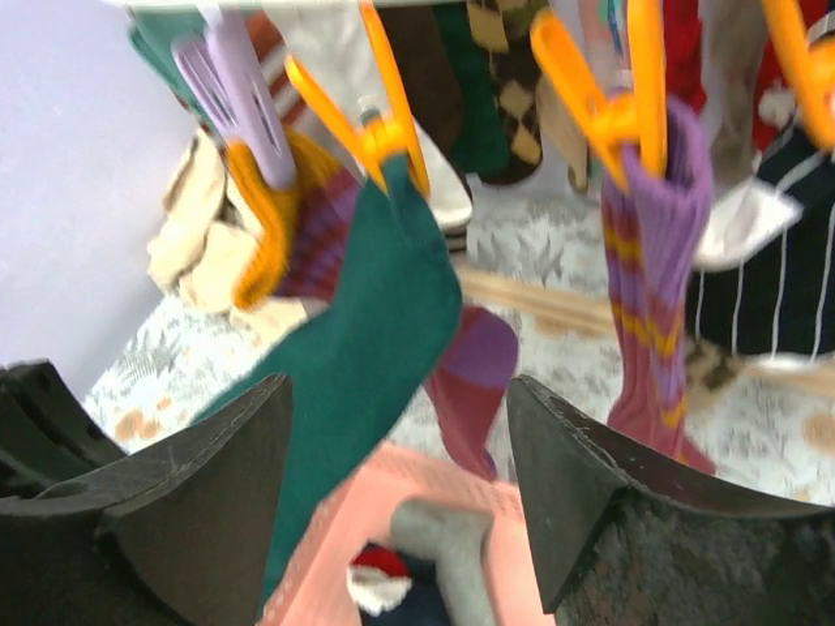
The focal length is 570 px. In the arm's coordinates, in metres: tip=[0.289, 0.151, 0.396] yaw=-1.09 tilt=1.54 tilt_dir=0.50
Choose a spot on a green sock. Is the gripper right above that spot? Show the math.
Green sock: pixel (365, 341)
Going straight down, the gripper lands: below the picture
Gap right in the picture: about -0.023 m
Gap up in the picture: about 0.039 m
Picture right, in the arm's axes = (cos(yaw), sin(yaw)) = (cos(-1.09), sin(-1.09)) = (0.462, -0.887)
Picture up, in the arm's axes = (-sin(yaw), cos(yaw)) = (0.887, 0.462)
Move = gap right * picture right + gap up * picture up = -0.023 * (0.462, -0.887) + 0.039 * (0.887, 0.462) = (0.024, 0.038) m
New position = tip + move = (0.289, 0.151) + (0.024, 0.038) = (0.313, 0.189) m
Length of the move = sqrt(0.024^2 + 0.038^2) = 0.045 m
Lined up (within 0.02 m)? 0.045 >= 0.02, so no
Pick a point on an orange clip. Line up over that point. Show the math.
Orange clip: pixel (394, 136)
Going straight down, the gripper lands: below the picture
Gap right in the picture: about 0.006 m
Gap up in the picture: about 0.077 m
Picture right, in the arm's axes = (cos(yaw), sin(yaw)) = (cos(-1.09), sin(-1.09)) = (0.462, -0.887)
Picture up, in the arm's axes = (-sin(yaw), cos(yaw)) = (0.887, 0.462)
Move = gap right * picture right + gap up * picture up = 0.006 * (0.462, -0.887) + 0.077 * (0.887, 0.462) = (0.071, 0.030) m
New position = tip + move = (0.289, 0.151) + (0.071, 0.030) = (0.360, 0.181) m
Length of the move = sqrt(0.071^2 + 0.030^2) = 0.077 m
Lined up to begin with (within 0.02 m)? 0.077 >= 0.02, so no
